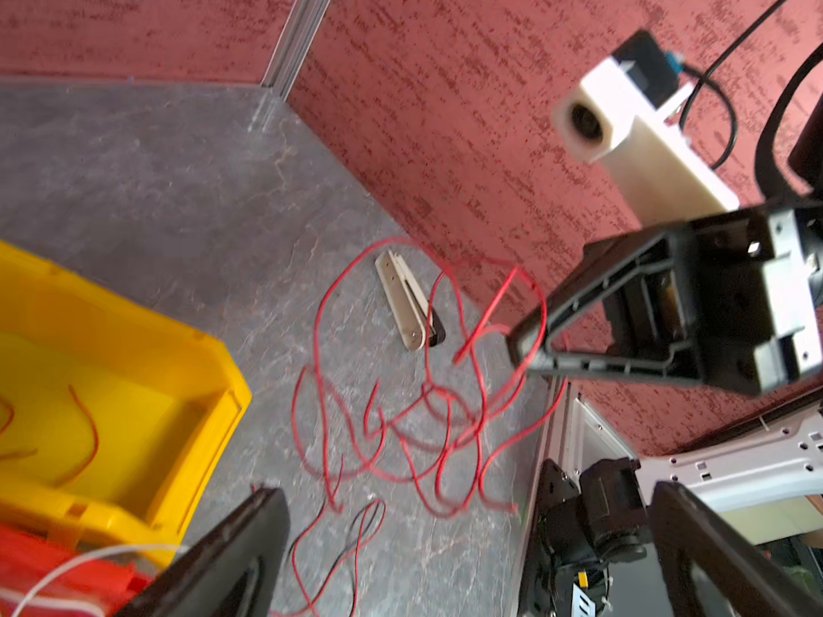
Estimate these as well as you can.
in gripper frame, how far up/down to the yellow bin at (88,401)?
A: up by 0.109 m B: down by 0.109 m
B
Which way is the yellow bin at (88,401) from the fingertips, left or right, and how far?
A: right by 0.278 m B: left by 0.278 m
B
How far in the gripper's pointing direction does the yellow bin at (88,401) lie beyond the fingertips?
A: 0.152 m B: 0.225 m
A
